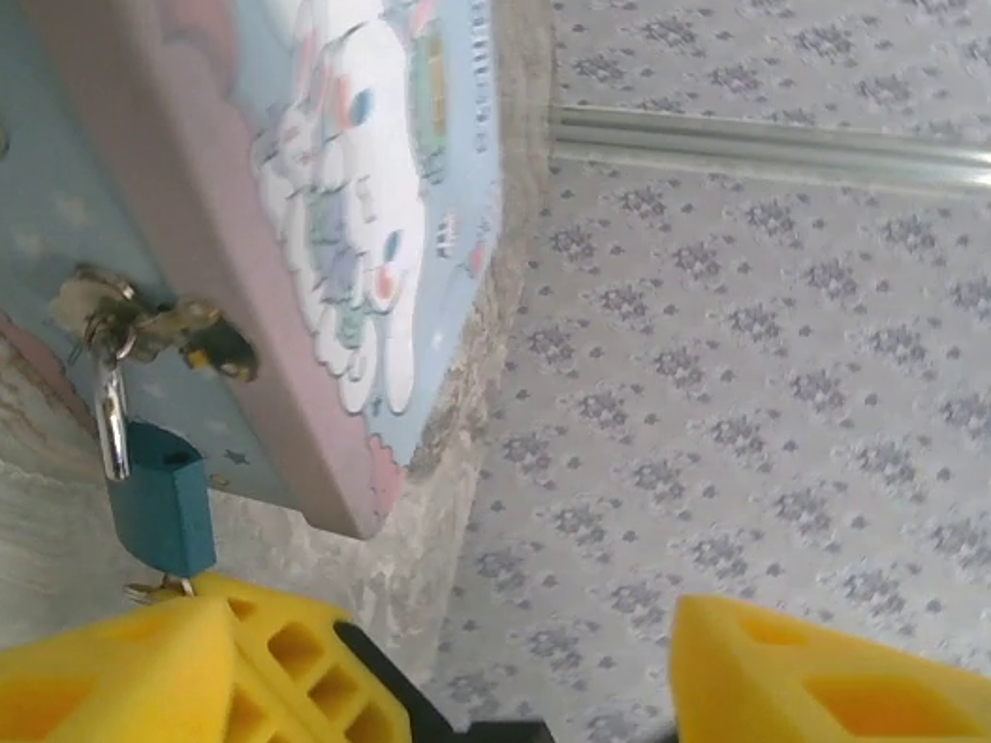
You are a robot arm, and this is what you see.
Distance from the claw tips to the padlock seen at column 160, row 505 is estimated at 6.9 cm.
